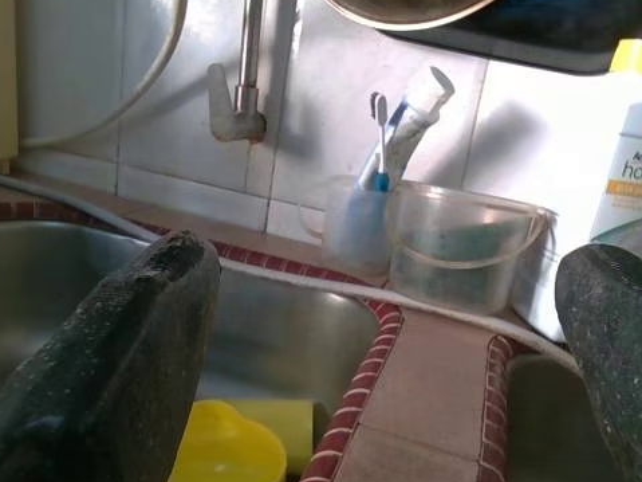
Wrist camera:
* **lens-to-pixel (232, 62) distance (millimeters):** 549
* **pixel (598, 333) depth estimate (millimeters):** 85
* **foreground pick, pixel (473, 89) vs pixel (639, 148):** pixel (639, 148)
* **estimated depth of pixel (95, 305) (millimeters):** 70
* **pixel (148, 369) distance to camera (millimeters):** 69
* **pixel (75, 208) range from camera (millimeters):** 558
